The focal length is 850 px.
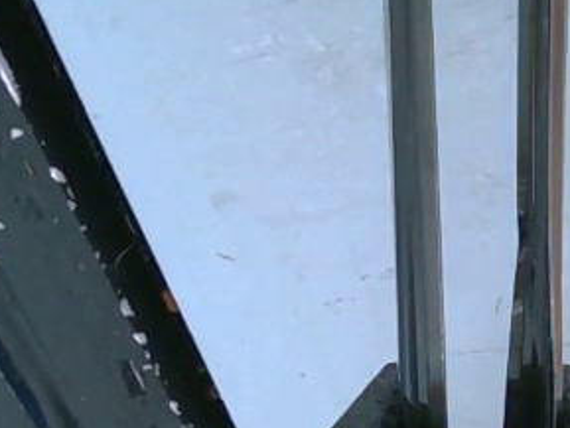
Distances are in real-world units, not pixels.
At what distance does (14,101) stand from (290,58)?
0.091m

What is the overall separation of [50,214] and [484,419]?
16.9cm

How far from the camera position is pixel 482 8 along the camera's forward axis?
0.240 m

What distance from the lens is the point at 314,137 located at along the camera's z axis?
0.274m

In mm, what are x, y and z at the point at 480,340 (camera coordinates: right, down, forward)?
(69, 45, 293)

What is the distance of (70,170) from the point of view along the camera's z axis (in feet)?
1.008

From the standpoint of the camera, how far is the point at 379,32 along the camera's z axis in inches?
9.92

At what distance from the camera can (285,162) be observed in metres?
0.281

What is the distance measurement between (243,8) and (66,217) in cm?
10.1

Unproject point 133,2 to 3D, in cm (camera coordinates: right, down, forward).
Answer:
(-4.2, -6.1, 27.1)

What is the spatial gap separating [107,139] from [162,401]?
10.8 centimetres

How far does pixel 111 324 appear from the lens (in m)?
0.331

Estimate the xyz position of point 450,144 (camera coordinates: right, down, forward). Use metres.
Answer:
(0.052, -0.021, 0.262)

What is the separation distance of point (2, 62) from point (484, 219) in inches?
6.18

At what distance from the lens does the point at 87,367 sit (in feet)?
1.128

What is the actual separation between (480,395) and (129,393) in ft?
0.447

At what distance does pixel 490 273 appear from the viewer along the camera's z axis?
0.279 meters

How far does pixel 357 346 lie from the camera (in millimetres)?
309
